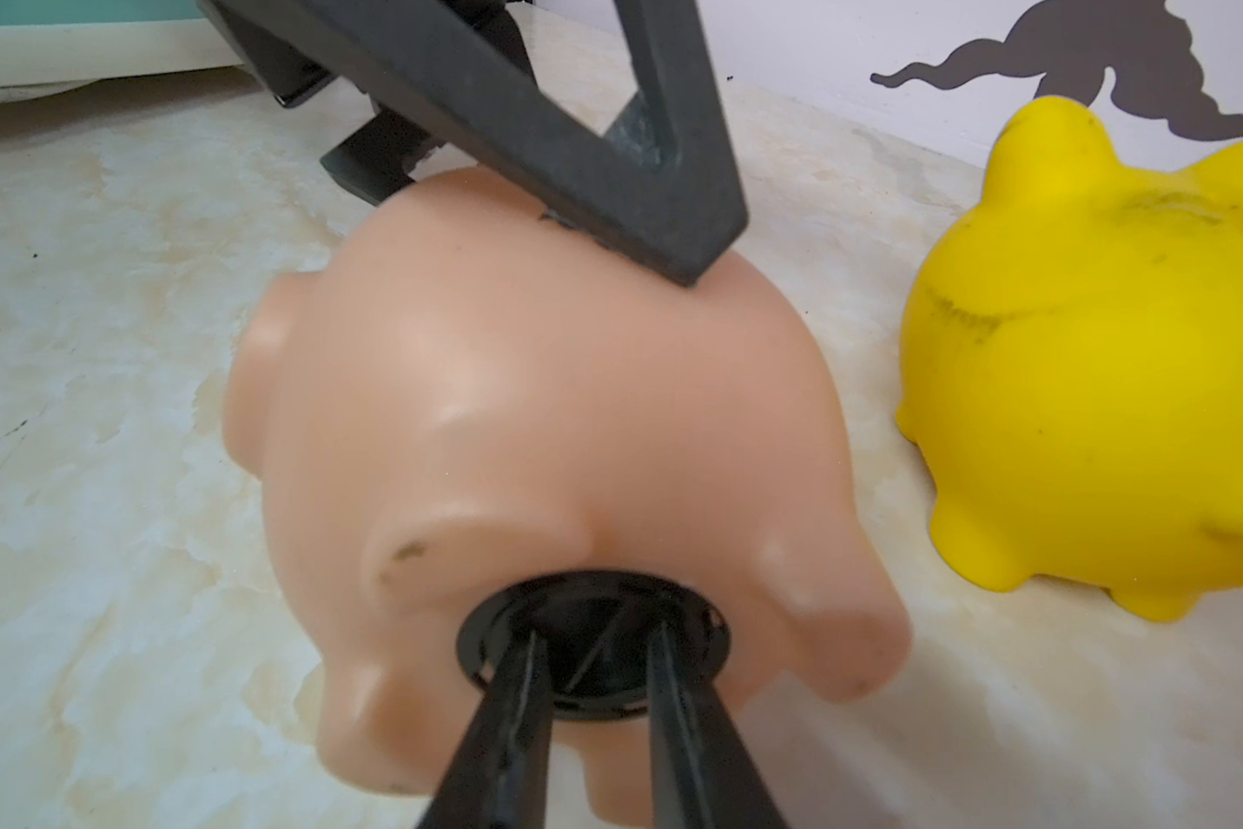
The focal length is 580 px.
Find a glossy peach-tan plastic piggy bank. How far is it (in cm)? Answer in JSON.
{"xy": [536, 413], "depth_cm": 7.8}
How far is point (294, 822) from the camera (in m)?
0.122
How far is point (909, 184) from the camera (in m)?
0.402
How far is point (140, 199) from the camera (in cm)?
29.8
